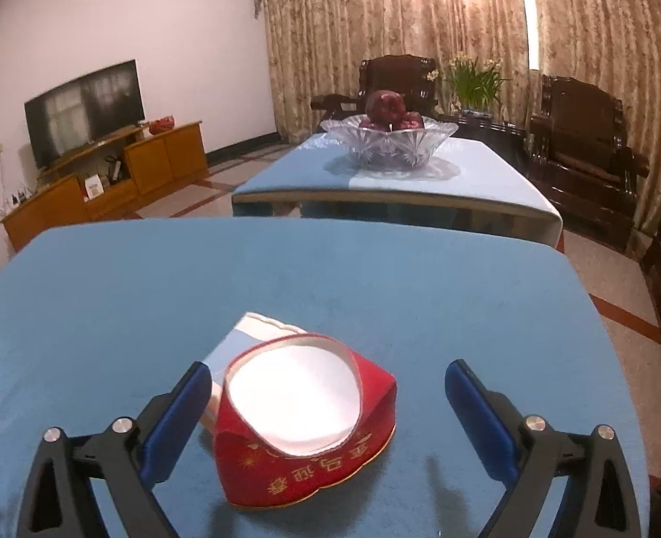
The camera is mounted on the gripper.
the spot at pixel (495, 132) distance from viewpoint: 1539 mm.
sensor-to-blue table seen at (470, 298) distance: 224 mm.
camera proximity the red cup seen at (309, 436) vs the spot at pixel (423, 282): The red cup seen at (309, 436).
depth at the spot at pixel (166, 53): 2041 mm.
the spot at pixel (157, 400) z-depth: 76 mm.
the spot at pixel (223, 85) depth: 2762 mm.
depth to the spot at pixel (345, 111): 2278 mm.
